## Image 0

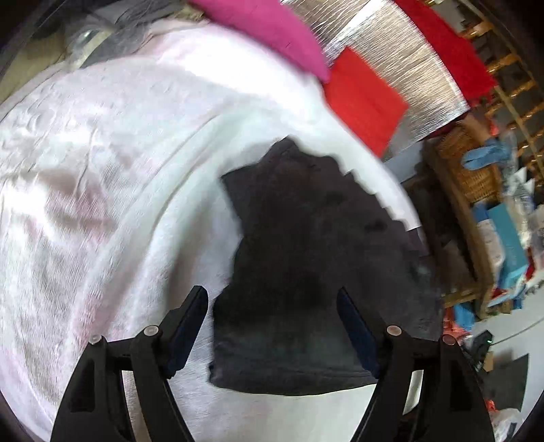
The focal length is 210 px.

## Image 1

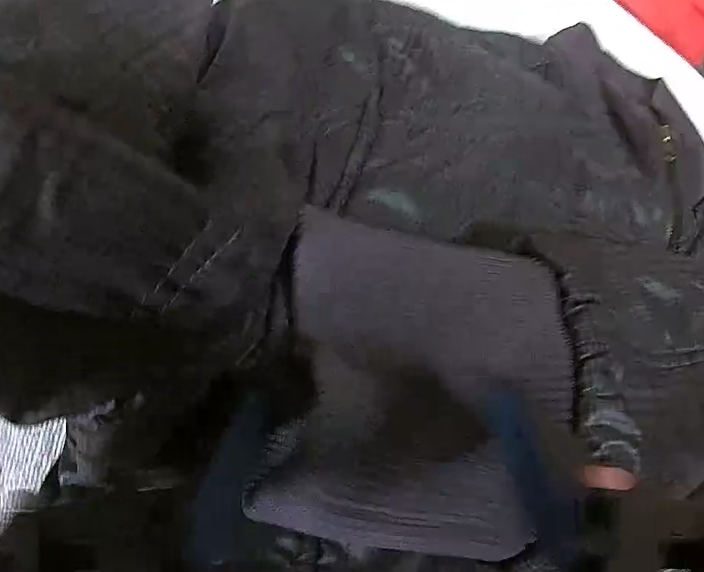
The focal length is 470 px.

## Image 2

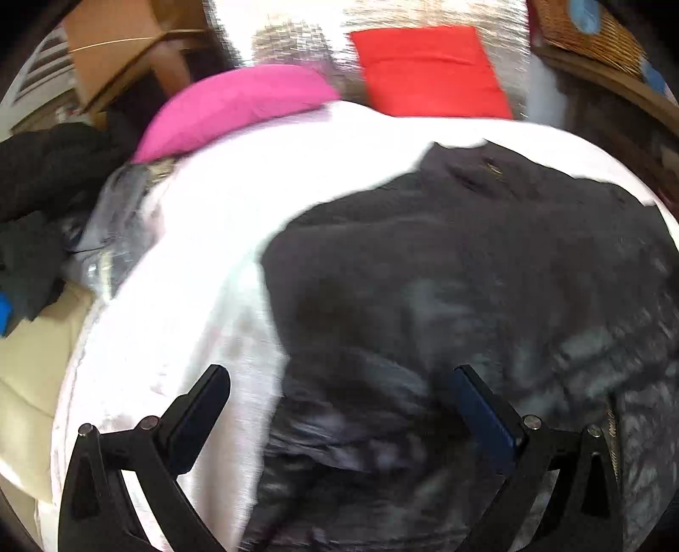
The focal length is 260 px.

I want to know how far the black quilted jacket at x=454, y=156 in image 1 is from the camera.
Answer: 16.8 centimetres.
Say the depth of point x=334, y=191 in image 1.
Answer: 14.0 centimetres.
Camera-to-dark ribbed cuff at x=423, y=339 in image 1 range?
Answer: 11.3 centimetres.
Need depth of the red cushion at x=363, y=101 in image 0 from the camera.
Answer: 62.2 centimetres.
